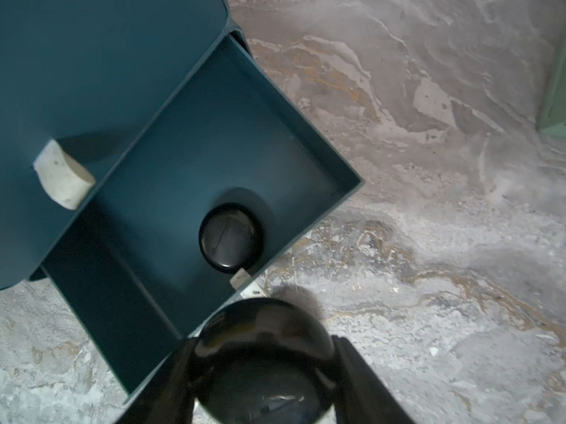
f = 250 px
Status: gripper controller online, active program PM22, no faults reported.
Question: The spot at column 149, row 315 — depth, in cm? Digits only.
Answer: 20.0

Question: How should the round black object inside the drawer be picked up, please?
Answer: Grip it gently by its sides

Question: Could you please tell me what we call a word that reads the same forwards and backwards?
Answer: Such a word is called a palindrome.

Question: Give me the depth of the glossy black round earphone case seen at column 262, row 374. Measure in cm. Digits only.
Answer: 6.8

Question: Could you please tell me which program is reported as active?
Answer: The active program is PM22.

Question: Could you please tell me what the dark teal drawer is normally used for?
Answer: Storing small items

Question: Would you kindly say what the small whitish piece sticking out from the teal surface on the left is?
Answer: It looks like a handle for pulling.

